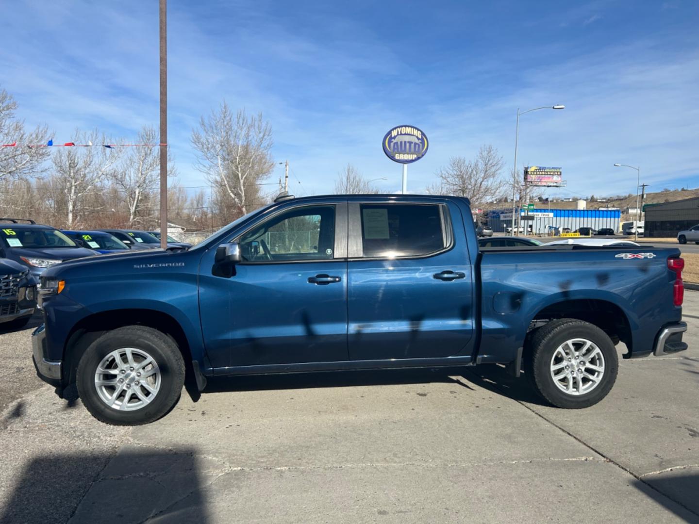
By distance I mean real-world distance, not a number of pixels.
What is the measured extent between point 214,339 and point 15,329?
227 inches

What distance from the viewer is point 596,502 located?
322 centimetres

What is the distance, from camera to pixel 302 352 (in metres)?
4.50

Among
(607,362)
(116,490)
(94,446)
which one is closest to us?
(116,490)

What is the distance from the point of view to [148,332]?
4414 millimetres

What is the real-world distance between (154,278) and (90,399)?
1.16 meters

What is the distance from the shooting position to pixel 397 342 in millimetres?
4586

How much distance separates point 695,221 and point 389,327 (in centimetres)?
7332

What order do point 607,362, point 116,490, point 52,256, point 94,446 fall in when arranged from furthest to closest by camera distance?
1. point 52,256
2. point 607,362
3. point 94,446
4. point 116,490

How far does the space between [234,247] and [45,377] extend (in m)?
1.96

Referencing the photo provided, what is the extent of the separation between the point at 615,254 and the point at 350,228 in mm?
2499

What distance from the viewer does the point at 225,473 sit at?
359cm

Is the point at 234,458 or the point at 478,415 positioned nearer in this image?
the point at 234,458

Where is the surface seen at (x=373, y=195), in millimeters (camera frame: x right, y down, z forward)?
(226, -624, 4863)

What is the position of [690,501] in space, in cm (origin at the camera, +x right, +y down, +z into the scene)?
(213, 150, 323)

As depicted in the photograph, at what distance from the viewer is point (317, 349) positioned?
4.51 m

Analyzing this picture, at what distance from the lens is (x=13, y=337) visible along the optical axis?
25.3 feet

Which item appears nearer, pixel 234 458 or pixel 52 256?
pixel 234 458

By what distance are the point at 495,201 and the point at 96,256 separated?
27.2 meters

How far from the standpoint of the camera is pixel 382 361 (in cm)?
468

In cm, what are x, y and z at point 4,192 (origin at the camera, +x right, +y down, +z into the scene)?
(-2354, -472, 3528)

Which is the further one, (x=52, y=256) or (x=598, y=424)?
(x=52, y=256)

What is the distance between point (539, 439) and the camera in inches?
164
